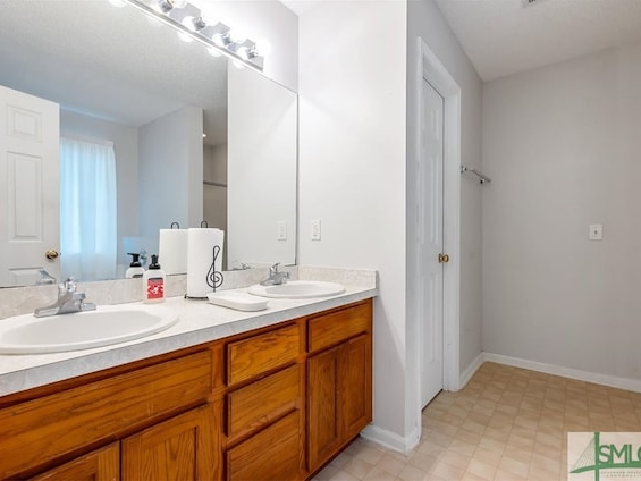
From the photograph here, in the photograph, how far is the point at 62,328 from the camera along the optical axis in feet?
3.46

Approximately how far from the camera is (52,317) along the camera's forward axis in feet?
3.43

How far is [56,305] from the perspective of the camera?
3.52 feet

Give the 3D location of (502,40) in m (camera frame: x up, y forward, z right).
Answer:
(1.37, 2.36, 1.24)

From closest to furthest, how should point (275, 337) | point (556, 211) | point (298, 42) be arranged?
point (275, 337), point (298, 42), point (556, 211)

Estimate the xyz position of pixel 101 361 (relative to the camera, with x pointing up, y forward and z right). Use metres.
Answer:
(-0.27, 0.78, -0.49)

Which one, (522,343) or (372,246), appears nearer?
(372,246)

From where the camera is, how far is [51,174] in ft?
3.83

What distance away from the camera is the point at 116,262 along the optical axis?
52.8 inches

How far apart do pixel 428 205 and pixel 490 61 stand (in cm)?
136

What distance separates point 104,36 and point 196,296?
106 centimetres

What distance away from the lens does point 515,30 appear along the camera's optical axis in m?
2.25

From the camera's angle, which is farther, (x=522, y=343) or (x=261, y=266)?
(x=522, y=343)

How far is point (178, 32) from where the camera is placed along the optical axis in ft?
5.02

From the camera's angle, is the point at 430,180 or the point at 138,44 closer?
the point at 138,44

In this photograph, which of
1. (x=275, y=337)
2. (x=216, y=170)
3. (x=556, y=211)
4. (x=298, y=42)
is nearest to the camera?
(x=275, y=337)

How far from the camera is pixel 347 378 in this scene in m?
1.59

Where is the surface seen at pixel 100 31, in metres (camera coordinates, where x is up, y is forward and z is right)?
(0.79, 1.30, -0.83)

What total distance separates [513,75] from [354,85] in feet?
5.91

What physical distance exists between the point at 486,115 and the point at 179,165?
2596 millimetres

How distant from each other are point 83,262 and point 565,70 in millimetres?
3337

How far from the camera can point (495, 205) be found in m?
2.94

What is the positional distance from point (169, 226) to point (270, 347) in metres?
0.71
